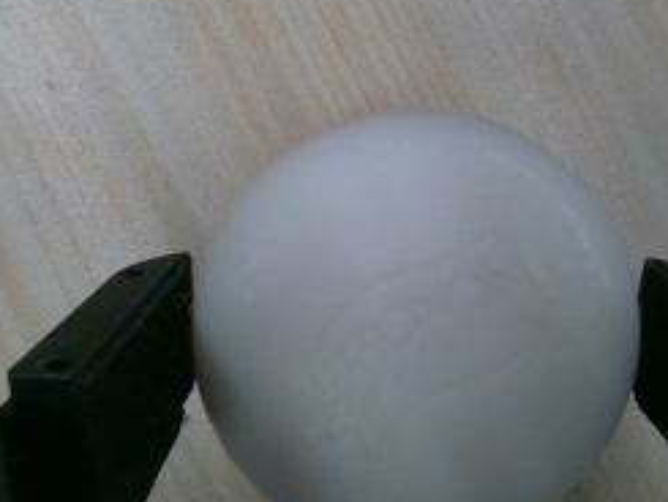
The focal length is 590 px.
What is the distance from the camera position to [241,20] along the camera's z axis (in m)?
0.112

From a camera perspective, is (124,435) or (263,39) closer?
(124,435)

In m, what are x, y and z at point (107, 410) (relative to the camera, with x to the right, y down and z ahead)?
(-0.025, 0.018, 0.067)

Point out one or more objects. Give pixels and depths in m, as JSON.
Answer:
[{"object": "white soap", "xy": [413, 331], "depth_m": 0.080}]

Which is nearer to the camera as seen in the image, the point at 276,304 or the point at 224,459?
the point at 276,304

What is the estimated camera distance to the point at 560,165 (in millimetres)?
82

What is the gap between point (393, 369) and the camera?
3.18 inches

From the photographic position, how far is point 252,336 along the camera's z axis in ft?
0.271

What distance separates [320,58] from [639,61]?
0.201 feet

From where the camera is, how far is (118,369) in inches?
2.70

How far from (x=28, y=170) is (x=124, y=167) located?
0.018 m

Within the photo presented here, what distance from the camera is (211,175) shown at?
11.5 centimetres

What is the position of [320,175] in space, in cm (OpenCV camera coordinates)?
(-0.2, -1.0, 8.1)

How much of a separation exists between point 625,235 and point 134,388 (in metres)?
0.094

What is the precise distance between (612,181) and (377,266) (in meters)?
0.061

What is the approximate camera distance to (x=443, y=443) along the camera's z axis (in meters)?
0.082

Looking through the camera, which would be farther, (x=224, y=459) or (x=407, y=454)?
(x=224, y=459)

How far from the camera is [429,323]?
80 millimetres
